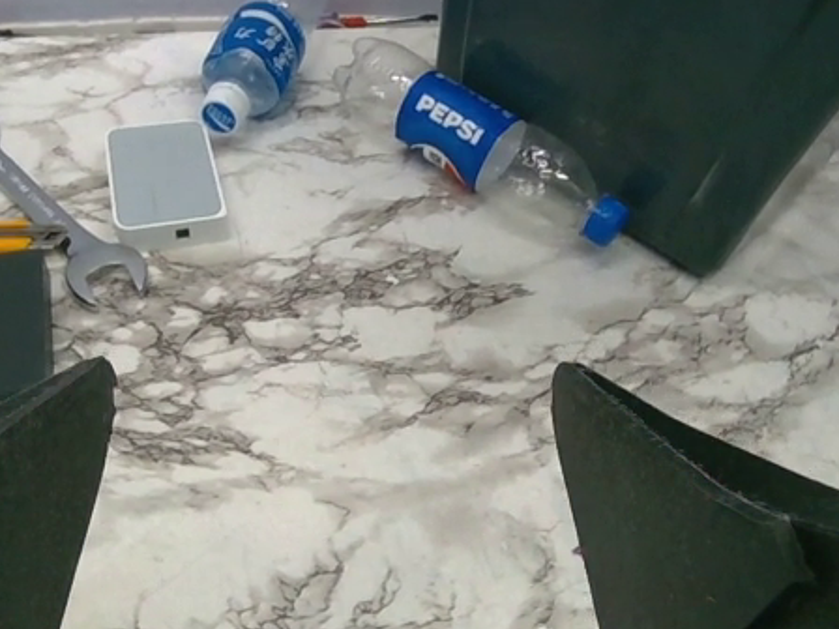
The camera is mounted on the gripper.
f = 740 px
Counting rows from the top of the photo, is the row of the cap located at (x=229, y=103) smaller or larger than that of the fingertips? smaller
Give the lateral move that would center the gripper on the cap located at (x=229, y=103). left by 0.087m
